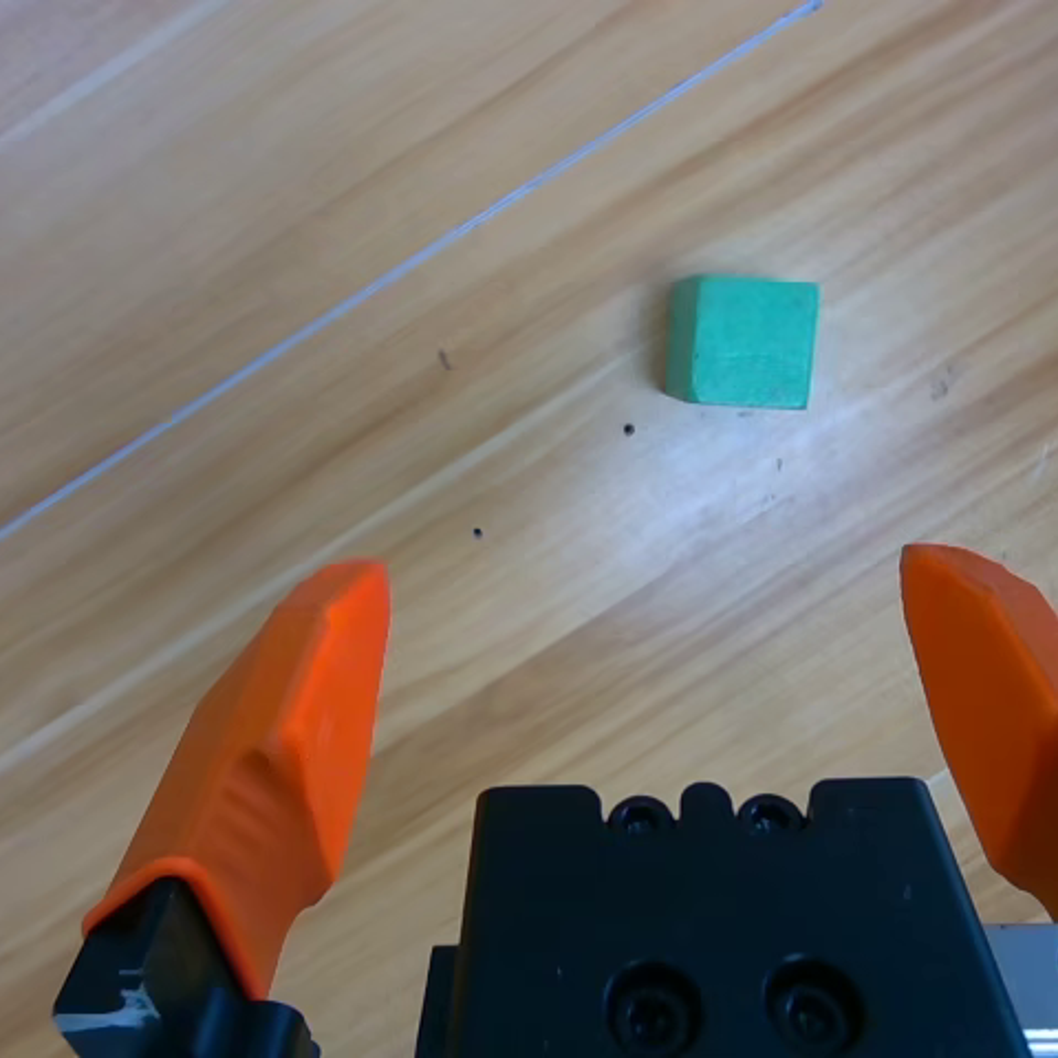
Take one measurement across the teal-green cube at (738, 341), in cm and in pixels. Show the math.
Physical size ≈ 4.1 cm
Edges: (733, 407), (745, 275)
Size in the image = √((745 - 733)² + (407 - 275)²) = 133 px
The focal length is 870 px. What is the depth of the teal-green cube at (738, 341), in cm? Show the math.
Depth = focal length × physical size / size in the image = 870 × 4.1 / 133 = 26.8 cm
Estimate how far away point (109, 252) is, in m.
0.29
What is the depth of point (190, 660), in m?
0.32
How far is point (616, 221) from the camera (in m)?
0.30
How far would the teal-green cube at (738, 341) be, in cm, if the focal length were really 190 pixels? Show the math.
Depth = focal length × physical size / size in the image = 190 × 4.1 / 133 = 5.9 cm
